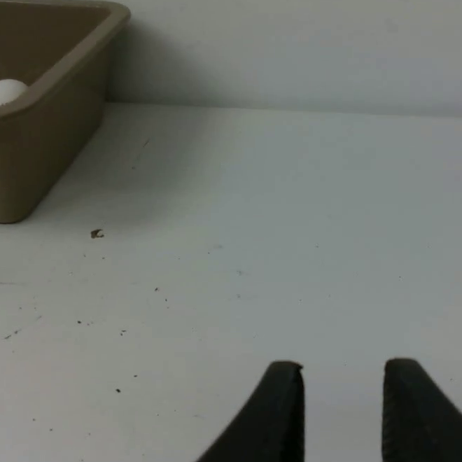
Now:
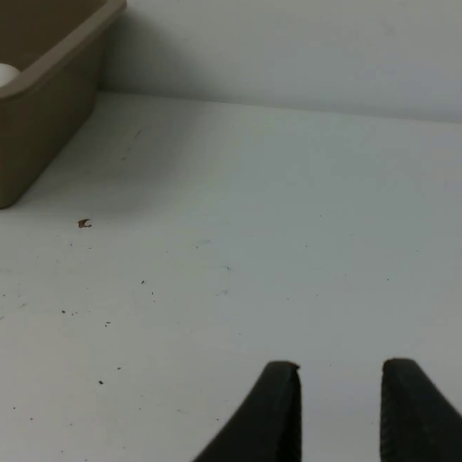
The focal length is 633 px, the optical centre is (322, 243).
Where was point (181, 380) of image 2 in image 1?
[196, 386]
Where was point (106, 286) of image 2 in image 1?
[120, 295]
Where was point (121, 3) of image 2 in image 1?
[125, 14]
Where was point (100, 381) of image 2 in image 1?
[116, 390]
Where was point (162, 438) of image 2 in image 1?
[178, 445]
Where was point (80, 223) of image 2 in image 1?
[93, 234]
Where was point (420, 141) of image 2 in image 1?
[428, 137]
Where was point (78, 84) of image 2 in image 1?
[86, 96]
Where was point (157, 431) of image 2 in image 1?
[173, 438]
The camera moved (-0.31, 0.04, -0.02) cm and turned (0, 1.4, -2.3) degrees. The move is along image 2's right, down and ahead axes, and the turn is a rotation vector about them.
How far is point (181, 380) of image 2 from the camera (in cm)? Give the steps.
In image 1: (196, 386)
Lens distortion: small
Without the rotation = (196, 386) rotated by (0, -1.4, 2.3) degrees = (174, 381)
Parallax in x = 174 − 181 = -7 px, too small to triangulate
Depth by eye ≈ 31.1 cm
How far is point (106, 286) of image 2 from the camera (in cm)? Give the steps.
In image 1: (120, 295)
Lens distortion: small
Without the rotation = (120, 295) rotated by (0, -1.4, 2.3) degrees = (101, 287)
Parallax in x = 101 − 106 = -5 px, too small to triangulate
Depth by eye ≈ 36.2 cm
